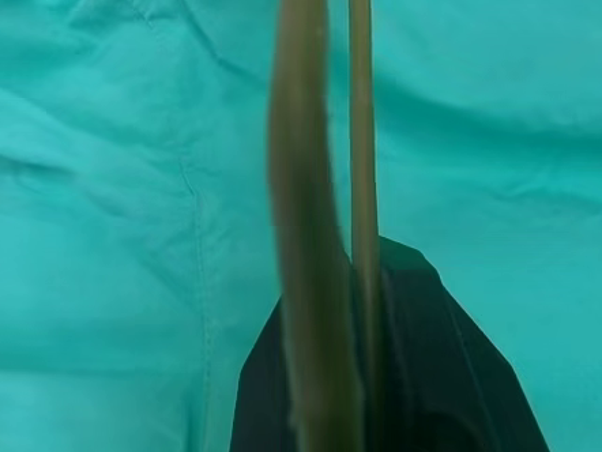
Determine whether the spot at x=537, y=345 is located at a distance greater than 10 inches from the camera.
no
Tell me how far into the scene the spot at x=572, y=330 sits, measured from the camera. (Unit: inches) Roughly is fine. Reply in plain English.
The spot at x=572, y=330 sits about 5 inches away.
How much distance separates the camera from the spot at x=71, y=162 in inches? Roughly is fine. Reply in plain English.
The spot at x=71, y=162 sits about 6 inches away.
Give me the depth of the spot at x=490, y=93. (Unit: inches) Roughly is fine. Reply in plain English.
That's 5 inches.
